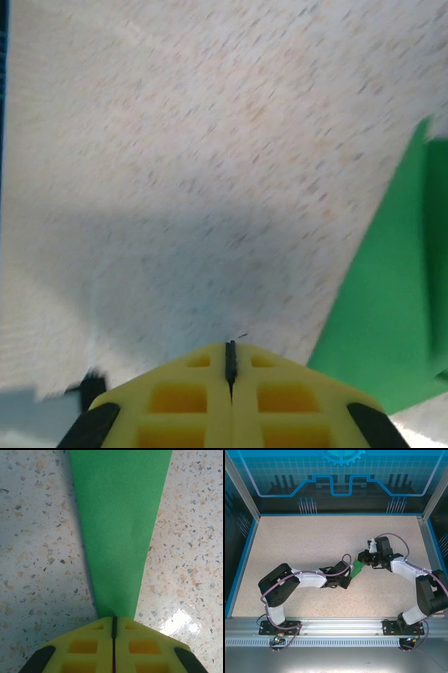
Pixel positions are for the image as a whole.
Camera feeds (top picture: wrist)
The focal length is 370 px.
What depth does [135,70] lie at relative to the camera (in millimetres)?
324

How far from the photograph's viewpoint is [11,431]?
5.11 inches

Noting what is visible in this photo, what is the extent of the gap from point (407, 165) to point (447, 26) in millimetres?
58

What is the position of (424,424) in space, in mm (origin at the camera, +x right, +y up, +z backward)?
(85, -85, -151)

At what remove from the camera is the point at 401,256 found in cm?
15.7

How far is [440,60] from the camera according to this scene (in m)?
0.15

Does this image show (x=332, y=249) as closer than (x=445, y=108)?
No

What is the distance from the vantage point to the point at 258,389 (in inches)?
2.71

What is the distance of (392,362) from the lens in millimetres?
159

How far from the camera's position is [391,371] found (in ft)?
0.52

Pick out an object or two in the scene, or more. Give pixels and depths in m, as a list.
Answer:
- plane [413,298]: 0.153 m

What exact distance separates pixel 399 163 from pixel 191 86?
6.45 inches

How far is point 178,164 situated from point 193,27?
0.10m

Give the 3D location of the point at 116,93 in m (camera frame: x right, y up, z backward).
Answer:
(-0.103, 0.125, -0.348)

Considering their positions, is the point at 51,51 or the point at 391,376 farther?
the point at 51,51

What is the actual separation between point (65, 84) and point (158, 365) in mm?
345

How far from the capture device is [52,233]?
0.46 m

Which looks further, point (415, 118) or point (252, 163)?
point (252, 163)
